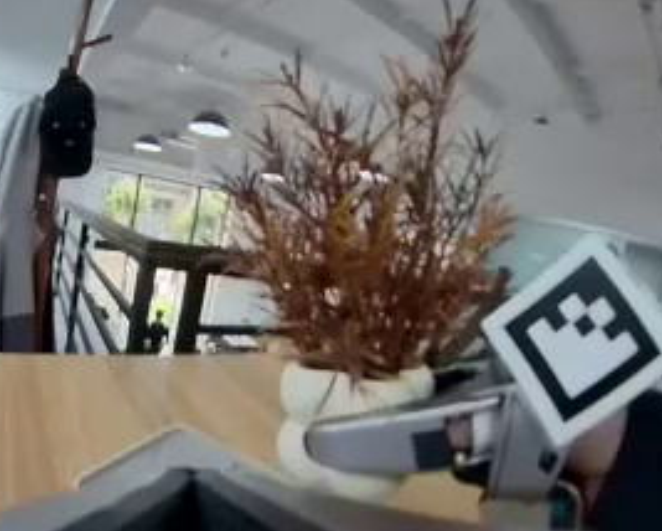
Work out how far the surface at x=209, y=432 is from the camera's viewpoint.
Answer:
Estimated at 577mm.
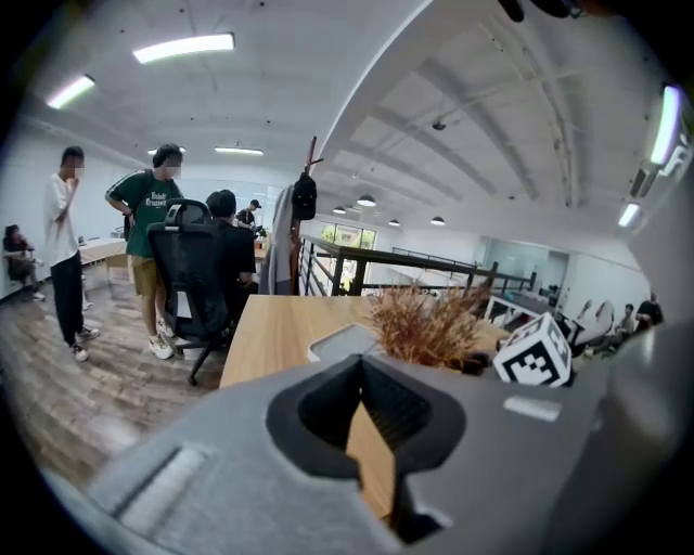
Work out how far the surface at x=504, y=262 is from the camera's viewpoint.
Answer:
Estimated at 5116mm.
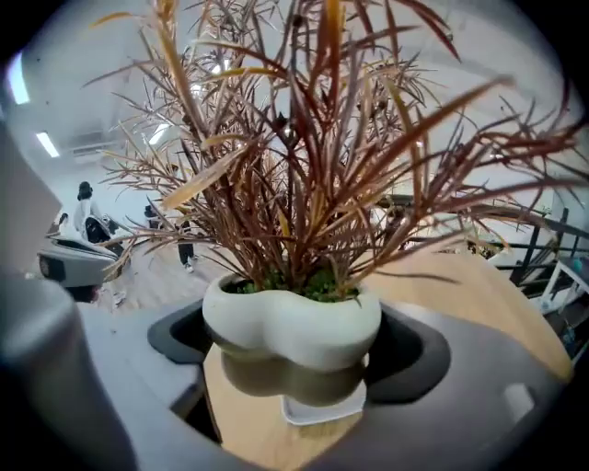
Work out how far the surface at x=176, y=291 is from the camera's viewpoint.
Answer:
Estimated at 1487mm.
